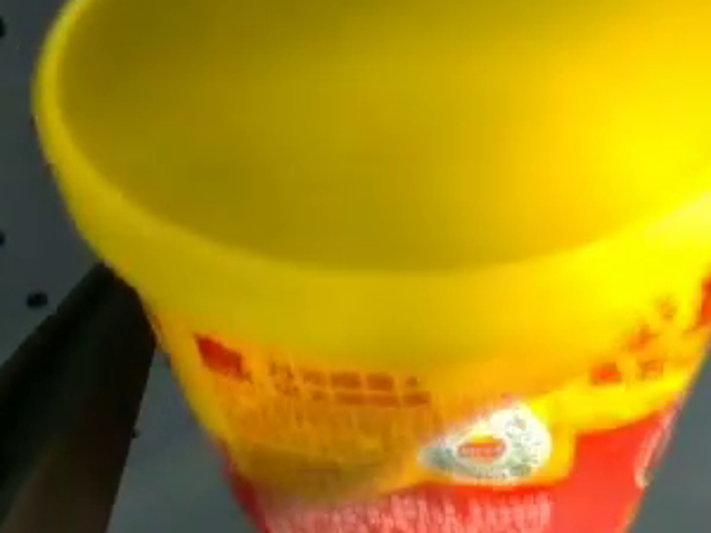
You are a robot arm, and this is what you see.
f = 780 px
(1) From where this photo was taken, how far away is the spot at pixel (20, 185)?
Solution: 21.6 centimeters.
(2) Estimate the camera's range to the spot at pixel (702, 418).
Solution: The camera is 26.6 centimeters from the spot at pixel (702, 418).
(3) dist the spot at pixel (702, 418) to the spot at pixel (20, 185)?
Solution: They're about 23.2 centimeters apart.
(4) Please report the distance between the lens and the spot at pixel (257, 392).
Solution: About 7.0 centimeters.
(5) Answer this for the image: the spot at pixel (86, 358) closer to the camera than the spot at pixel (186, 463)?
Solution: yes
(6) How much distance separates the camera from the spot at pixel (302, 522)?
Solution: 9.0 centimeters from the camera.
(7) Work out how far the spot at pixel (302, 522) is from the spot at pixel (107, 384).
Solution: My estimate is 3.1 centimeters.
